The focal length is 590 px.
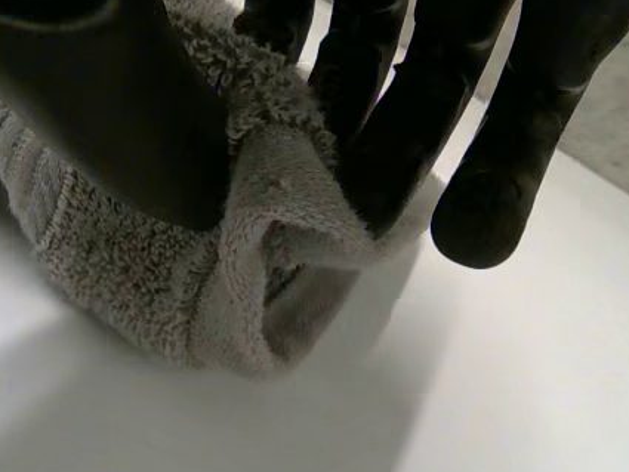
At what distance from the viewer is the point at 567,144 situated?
60.7 centimetres

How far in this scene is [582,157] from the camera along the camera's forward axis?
609 millimetres

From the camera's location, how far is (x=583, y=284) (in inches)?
14.83

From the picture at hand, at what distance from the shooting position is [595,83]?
0.58 meters

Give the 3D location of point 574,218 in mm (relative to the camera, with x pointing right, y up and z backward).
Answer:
(205, 14, -469)

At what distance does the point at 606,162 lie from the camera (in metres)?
0.60

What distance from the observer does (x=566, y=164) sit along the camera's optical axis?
1.864 feet

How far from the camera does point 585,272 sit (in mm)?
393

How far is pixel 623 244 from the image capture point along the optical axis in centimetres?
47.2
